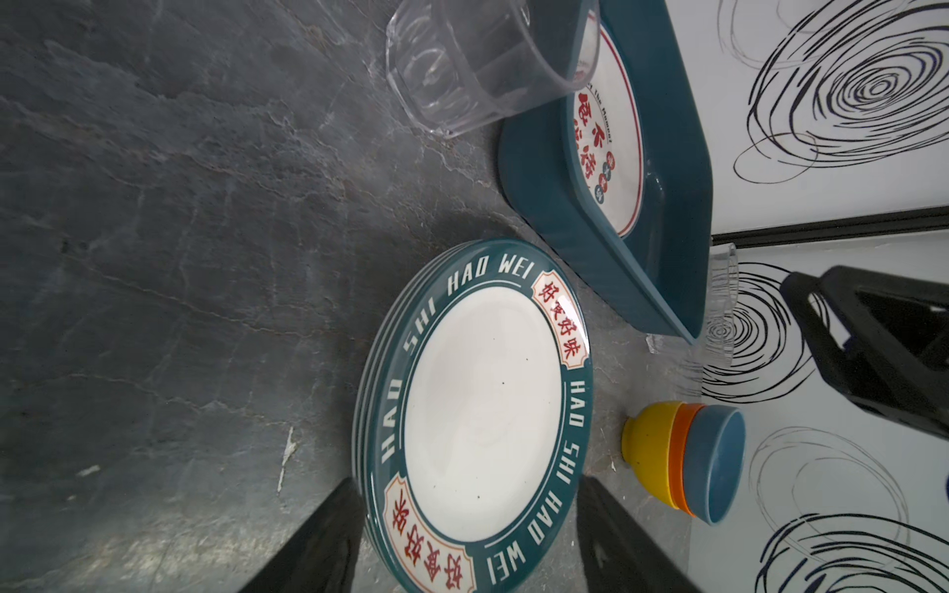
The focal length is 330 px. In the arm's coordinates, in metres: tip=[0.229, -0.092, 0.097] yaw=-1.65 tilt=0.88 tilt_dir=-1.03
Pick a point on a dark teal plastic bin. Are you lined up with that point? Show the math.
Dark teal plastic bin: at (644, 282)
Where the gripper would land if lowered vertically: (364, 432)
Offset right in the image ≈ 0.220 m
Offset up in the image ≈ 0.064 m
Image right, in the arm's axes = (cos(yaw), sin(yaw)) = (cos(-1.65), sin(-1.65)) = (-0.079, -0.997)
Image up, in the arm's axes = (-sin(yaw), cos(yaw)) = (0.997, -0.079)
Move = offset right · image right + offset up · image up = 0.220 · (-0.079, -0.997) + 0.064 · (0.997, -0.079) = (0.046, -0.224) m
Goal = tip + move = (0.229, -0.092) + (0.046, -0.224) = (0.275, -0.316) m
Distance to move = √(0.046² + (-0.224)²) = 0.229 m
Lined up (within 0.02 m)? 0.229 ≥ 0.02, so no
